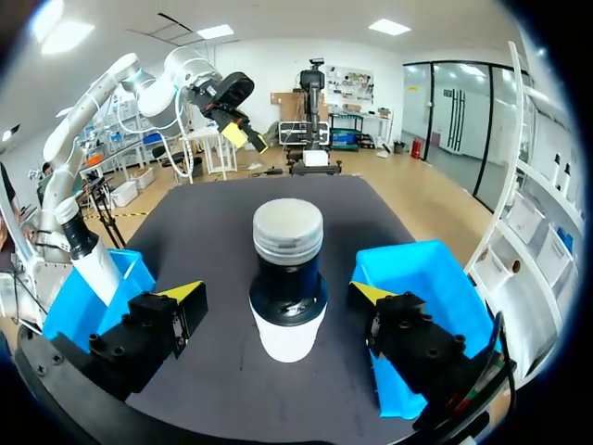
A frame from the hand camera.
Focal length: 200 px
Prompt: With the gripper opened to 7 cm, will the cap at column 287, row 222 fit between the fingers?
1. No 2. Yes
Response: 2. Yes

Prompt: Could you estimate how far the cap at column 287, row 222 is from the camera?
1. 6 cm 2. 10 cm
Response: 2. 10 cm

